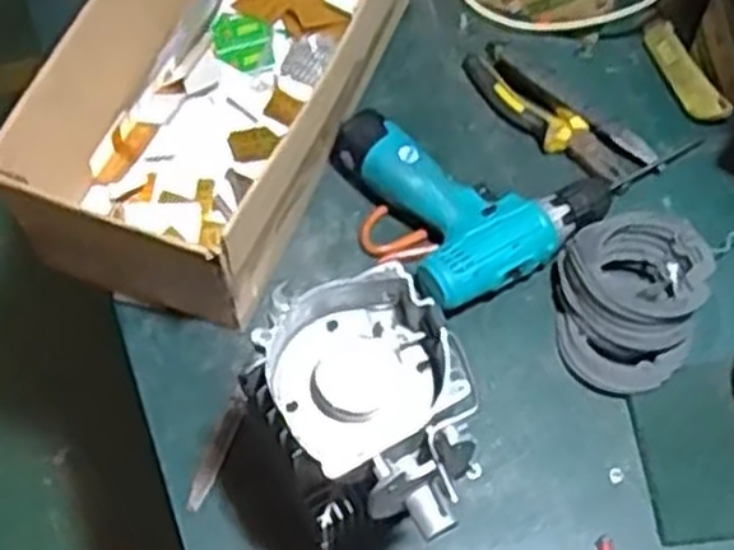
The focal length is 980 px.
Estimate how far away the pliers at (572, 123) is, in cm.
90.2
